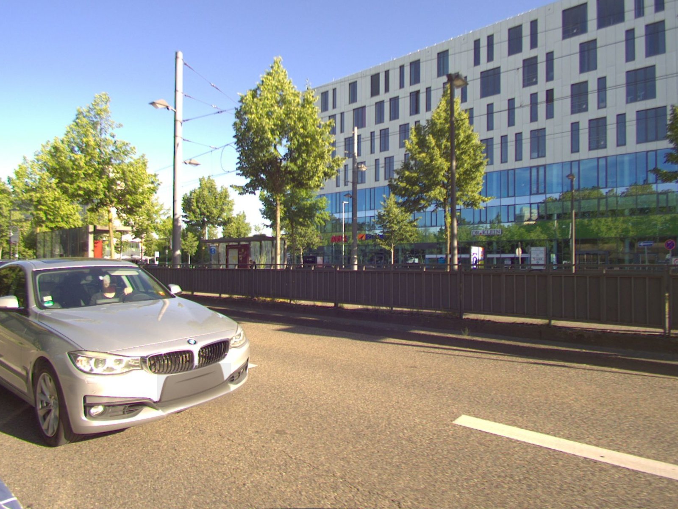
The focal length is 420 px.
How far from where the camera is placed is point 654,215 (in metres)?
36.3

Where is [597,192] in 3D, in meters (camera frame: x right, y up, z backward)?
(22.53, 5.27, -38.76)

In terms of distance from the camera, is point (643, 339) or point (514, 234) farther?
point (514, 234)

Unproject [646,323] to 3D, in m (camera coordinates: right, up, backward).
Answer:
(4.18, -0.91, -6.10)

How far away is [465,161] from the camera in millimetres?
19907

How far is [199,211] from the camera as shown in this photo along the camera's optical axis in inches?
1249

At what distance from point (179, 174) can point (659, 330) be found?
13.9 metres

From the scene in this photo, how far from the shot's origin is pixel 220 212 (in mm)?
32173

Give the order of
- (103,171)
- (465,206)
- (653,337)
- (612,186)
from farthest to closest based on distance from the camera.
(612,186) → (465,206) → (103,171) → (653,337)

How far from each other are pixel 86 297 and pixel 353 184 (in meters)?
19.8

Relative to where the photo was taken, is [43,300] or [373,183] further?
[373,183]

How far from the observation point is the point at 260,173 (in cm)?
1214

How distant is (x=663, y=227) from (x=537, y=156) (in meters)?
11.7

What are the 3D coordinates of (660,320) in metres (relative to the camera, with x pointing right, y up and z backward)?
(4.33, -0.87, -6.06)

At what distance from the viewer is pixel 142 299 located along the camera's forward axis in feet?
16.5

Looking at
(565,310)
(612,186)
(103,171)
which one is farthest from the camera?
(612,186)

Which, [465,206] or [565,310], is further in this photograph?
[465,206]

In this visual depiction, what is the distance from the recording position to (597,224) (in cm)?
3858

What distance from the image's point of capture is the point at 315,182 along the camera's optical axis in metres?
11.5

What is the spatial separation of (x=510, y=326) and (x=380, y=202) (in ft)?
95.0

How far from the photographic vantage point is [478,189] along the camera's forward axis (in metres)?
19.8

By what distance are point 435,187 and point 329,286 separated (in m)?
14.5

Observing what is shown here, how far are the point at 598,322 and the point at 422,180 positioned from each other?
1344 centimetres
